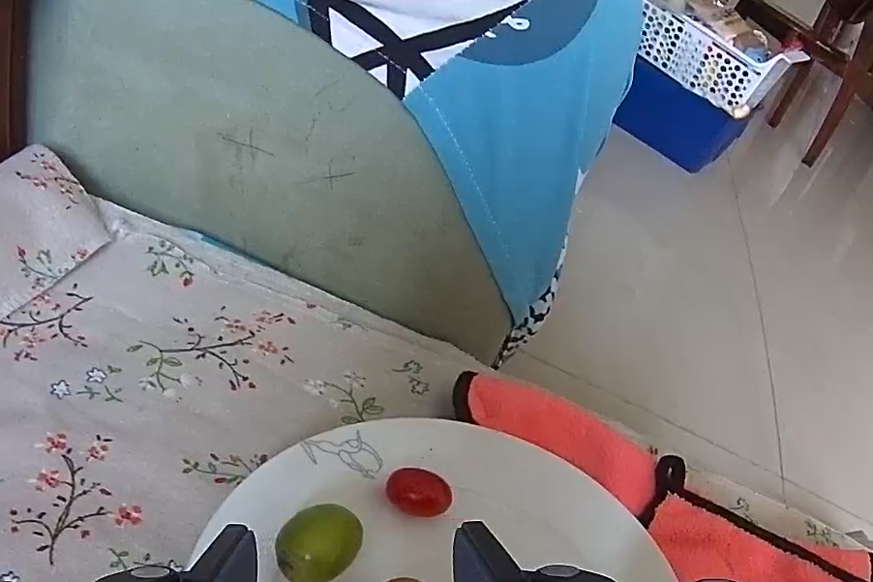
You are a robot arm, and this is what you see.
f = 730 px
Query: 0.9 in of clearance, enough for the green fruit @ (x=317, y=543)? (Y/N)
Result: N.
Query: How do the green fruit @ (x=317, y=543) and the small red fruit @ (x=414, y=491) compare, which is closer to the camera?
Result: The green fruit.
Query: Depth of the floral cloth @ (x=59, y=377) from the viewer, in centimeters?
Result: 31.3 cm.
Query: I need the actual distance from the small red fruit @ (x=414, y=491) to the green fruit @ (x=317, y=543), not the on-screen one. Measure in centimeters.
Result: 5.7 cm.
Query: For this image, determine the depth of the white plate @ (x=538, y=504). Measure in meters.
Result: 0.311 m.
